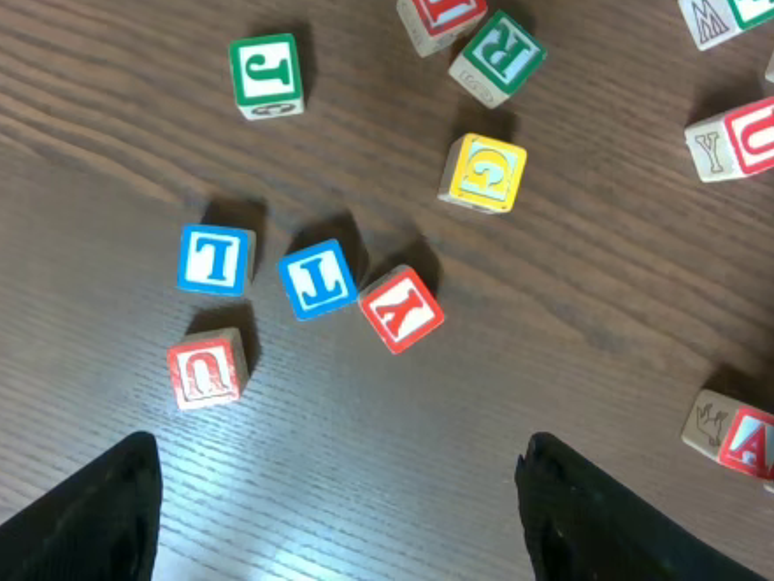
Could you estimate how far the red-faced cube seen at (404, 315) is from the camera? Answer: 26.4 cm.
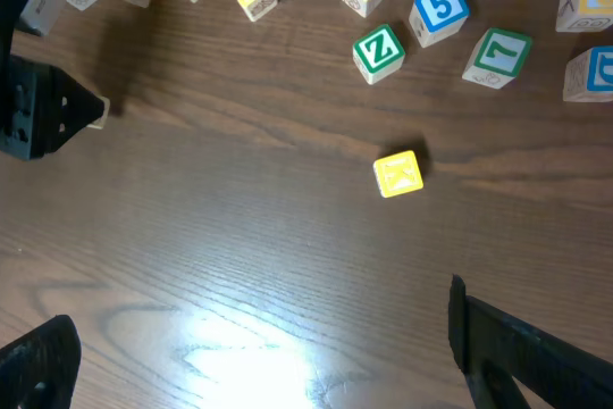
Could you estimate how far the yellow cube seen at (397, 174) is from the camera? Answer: 28.5 cm.
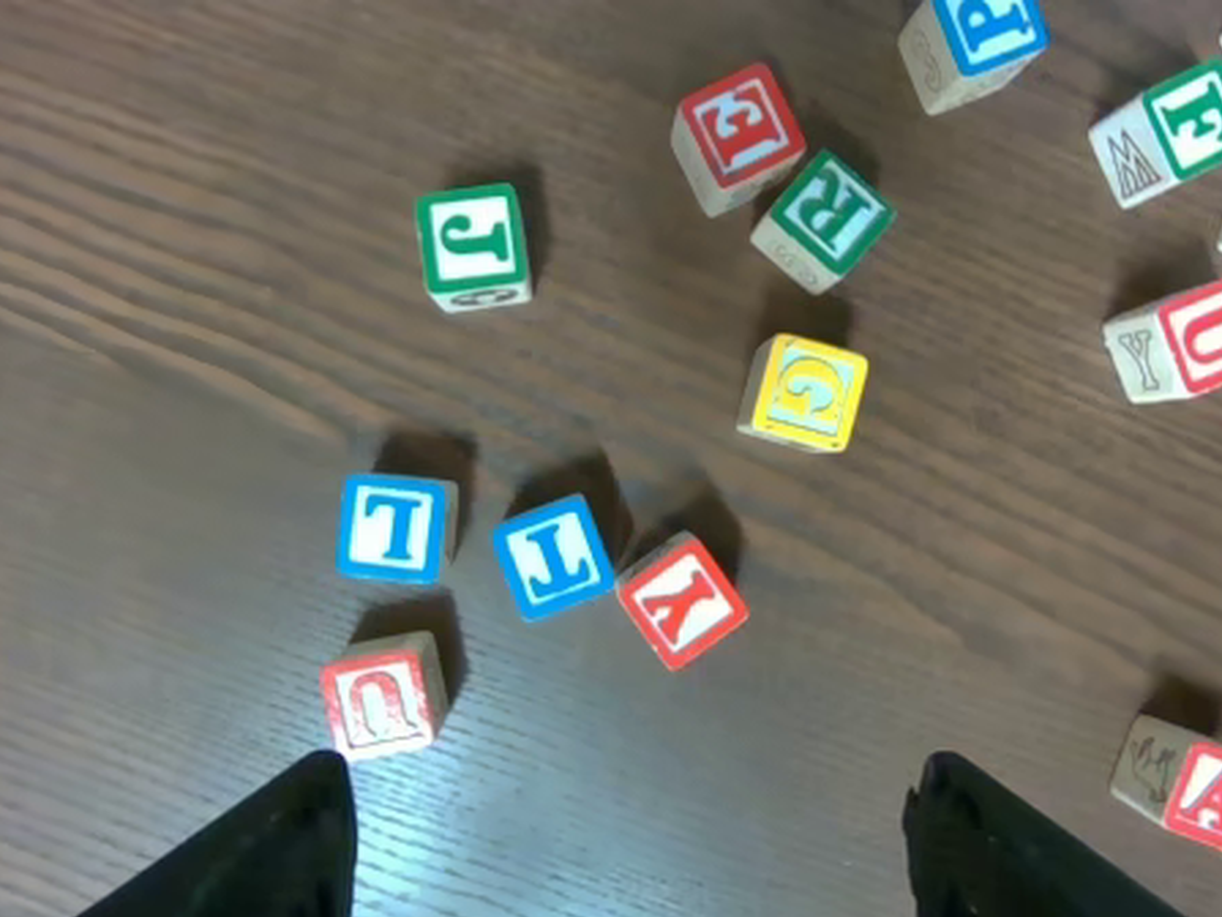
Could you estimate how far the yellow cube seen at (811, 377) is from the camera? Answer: 26.7 cm.
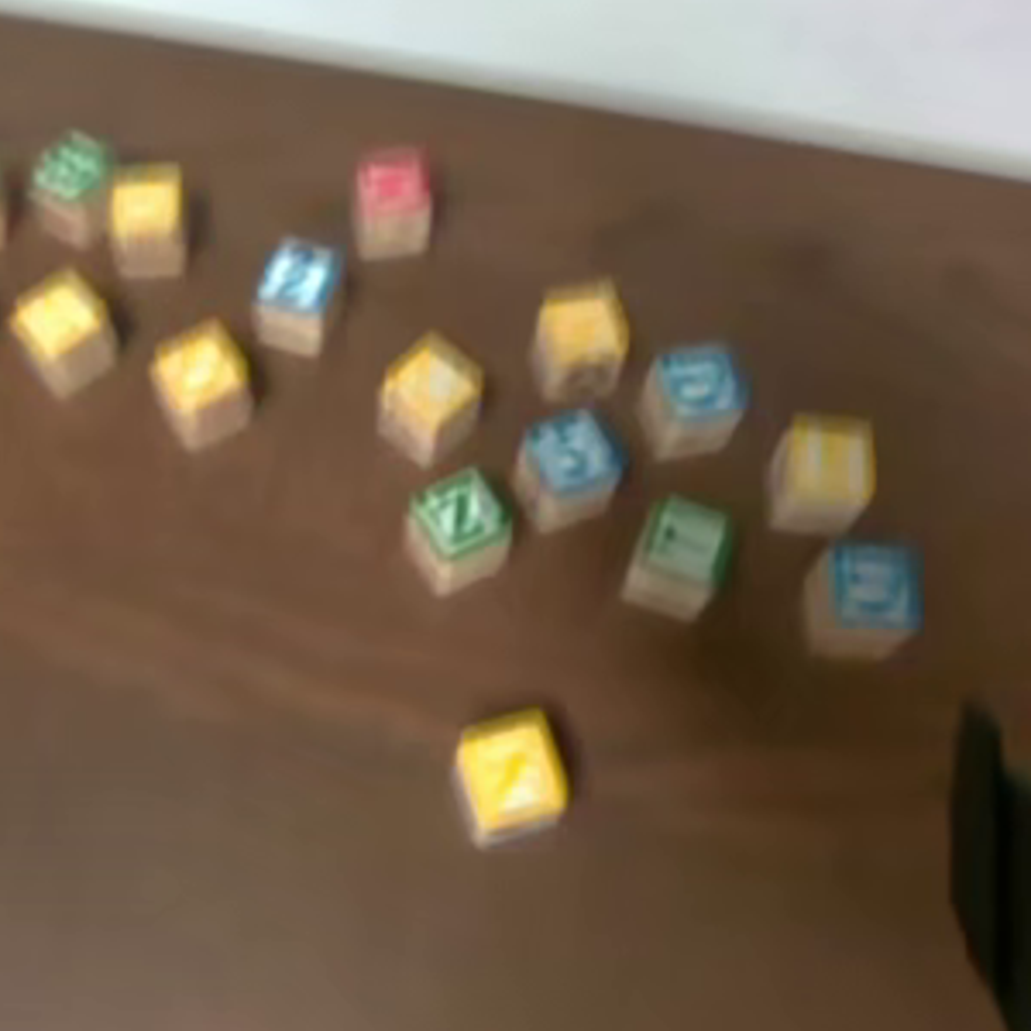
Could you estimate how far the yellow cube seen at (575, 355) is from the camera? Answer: 46.4 cm.
